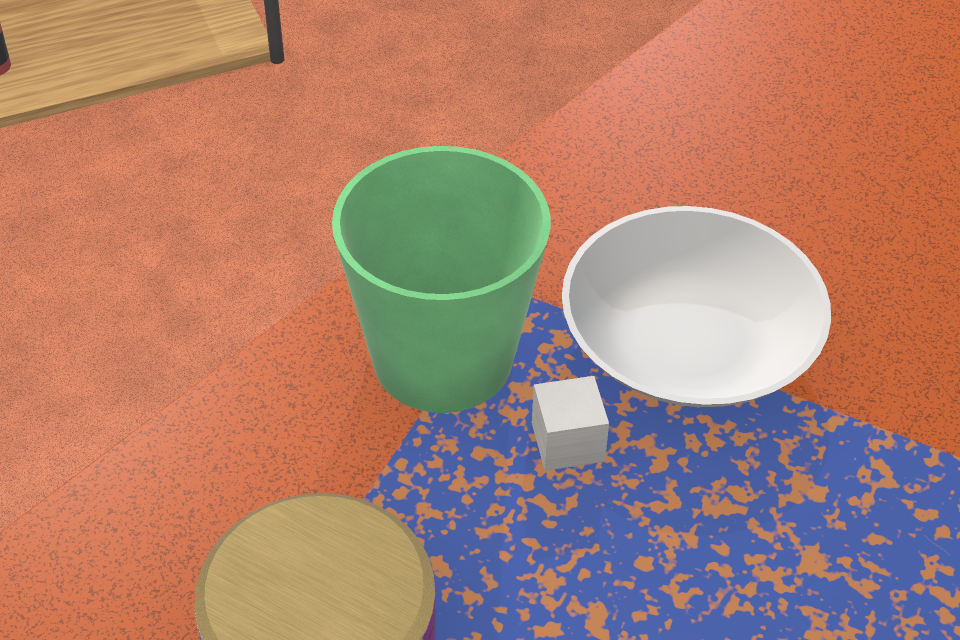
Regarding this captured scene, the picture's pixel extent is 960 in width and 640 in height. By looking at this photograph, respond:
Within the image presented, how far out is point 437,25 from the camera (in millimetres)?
2283

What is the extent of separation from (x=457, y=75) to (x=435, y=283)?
5.077 feet

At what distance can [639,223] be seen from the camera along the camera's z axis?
712 millimetres

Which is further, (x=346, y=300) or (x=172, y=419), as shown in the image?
(x=346, y=300)

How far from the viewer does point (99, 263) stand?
77.54 inches

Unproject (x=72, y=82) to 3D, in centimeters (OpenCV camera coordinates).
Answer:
(-54.3, -31.7, 216.9)

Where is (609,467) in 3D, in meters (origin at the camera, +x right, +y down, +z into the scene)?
(0.052, 0.059, 0.653)

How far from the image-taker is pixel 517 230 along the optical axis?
0.658 metres

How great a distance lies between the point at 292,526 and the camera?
0.590 m

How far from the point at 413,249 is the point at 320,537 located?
0.147 metres

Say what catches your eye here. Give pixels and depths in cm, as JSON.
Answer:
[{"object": "cube", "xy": [569, 423], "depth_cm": 63.6}]

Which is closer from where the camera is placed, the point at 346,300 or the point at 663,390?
the point at 663,390

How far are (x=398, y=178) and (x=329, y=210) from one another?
138.9cm

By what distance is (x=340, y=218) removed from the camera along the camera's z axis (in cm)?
62.8

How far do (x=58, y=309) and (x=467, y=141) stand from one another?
567mm

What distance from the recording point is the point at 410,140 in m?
2.123

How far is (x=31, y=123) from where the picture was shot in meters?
2.137
